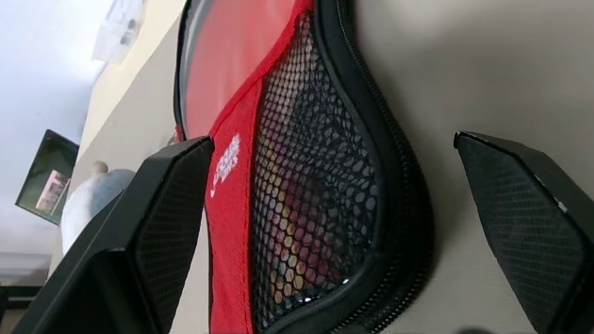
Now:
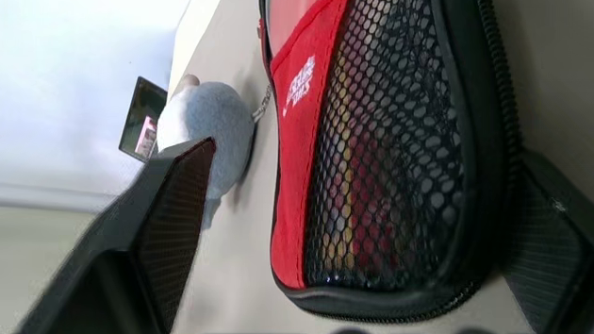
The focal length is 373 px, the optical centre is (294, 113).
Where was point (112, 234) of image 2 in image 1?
on the gripper
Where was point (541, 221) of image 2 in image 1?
on the gripper
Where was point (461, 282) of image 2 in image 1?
on the gripper
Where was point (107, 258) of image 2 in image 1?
on the gripper
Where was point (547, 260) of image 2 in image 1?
on the gripper
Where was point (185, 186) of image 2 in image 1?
on the gripper
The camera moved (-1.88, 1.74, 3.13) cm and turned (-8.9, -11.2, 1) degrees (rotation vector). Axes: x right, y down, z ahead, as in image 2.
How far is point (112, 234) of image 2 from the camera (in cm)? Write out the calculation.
Match in image 1: it moves with the camera, so can't triangulate
Depth ~ 6.1 cm
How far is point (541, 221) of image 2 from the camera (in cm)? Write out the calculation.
Match in image 1: it moves with the camera, so can't triangulate
Depth ~ 7.2 cm
